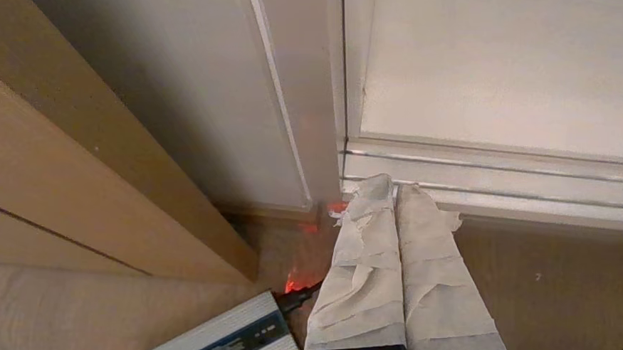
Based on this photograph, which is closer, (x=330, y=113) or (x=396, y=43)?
(x=330, y=113)

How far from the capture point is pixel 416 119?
0.75m

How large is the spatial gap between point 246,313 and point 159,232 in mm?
262

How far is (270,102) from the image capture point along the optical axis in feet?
1.47

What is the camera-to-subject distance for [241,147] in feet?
1.79

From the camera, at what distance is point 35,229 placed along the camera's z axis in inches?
19.56

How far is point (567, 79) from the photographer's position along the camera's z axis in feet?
2.48

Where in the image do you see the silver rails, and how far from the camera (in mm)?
(566, 178), 701 mm

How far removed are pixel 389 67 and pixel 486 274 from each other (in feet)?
1.24

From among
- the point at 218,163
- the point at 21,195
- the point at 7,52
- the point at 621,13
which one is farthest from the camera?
the point at 621,13

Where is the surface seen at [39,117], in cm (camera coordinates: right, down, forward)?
(-14.0, -2.9, 25.3)

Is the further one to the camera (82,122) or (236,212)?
(236,212)

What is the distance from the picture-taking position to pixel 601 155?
2.313ft

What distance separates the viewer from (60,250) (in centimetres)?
60.2

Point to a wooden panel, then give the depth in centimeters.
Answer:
[31, 149], 29.6 centimeters

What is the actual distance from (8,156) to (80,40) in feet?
0.39

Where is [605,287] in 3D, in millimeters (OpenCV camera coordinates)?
(468, 178, 701)

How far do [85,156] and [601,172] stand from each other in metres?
0.71

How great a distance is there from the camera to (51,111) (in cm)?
25.6
